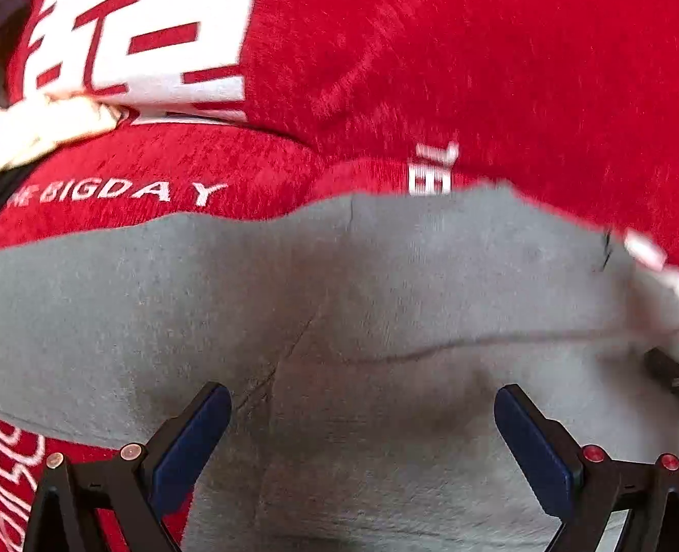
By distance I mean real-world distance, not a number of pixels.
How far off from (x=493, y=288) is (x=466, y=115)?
124mm

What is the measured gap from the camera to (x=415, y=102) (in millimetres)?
196

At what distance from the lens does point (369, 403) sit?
0.121m

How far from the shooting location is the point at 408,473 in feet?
0.336

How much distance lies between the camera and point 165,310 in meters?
0.142

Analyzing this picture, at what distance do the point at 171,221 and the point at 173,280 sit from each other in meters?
0.045

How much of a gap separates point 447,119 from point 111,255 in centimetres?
23.9

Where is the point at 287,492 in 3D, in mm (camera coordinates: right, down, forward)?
(-21, 81, 98)

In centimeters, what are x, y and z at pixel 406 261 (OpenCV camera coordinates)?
(3.6, -0.8, 16.8)

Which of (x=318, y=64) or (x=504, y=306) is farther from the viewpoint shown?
(x=318, y=64)

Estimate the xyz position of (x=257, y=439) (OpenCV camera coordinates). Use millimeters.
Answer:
(-34, 65, 111)

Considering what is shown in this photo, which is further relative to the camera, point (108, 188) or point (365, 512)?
point (108, 188)

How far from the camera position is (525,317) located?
150mm

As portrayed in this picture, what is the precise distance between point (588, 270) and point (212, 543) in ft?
0.913

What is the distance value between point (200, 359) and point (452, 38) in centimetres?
23.4

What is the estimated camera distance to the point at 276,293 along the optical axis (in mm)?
152

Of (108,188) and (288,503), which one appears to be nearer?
(288,503)

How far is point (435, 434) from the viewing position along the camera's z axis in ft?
0.370

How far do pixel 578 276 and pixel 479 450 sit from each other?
0.149 metres

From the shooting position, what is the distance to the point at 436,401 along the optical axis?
0.399 feet

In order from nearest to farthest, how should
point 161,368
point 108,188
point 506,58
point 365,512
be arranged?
point 365,512
point 161,368
point 506,58
point 108,188

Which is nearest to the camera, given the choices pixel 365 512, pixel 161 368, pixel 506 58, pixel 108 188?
pixel 365 512

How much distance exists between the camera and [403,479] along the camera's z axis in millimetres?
101
